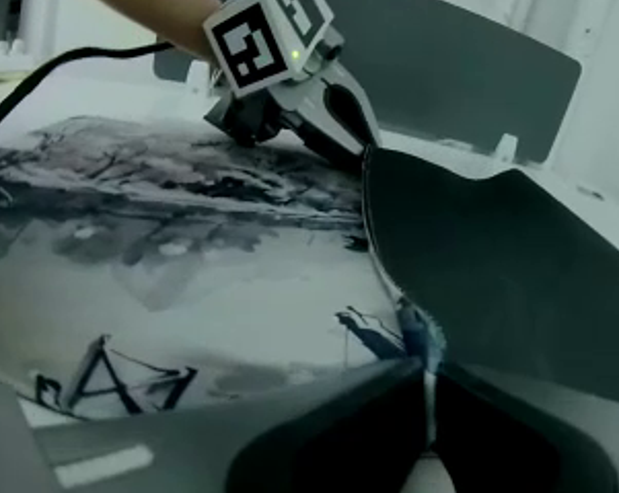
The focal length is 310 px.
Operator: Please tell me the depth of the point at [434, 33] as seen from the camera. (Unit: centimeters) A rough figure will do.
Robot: 42 cm.
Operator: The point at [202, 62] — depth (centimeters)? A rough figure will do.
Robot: 51 cm.
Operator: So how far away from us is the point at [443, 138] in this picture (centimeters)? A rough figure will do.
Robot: 52 cm.
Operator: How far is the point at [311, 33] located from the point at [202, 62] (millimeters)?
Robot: 385 mm.
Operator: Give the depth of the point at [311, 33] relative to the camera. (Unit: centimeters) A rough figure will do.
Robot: 21 cm.
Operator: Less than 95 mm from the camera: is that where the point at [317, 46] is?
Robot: No.
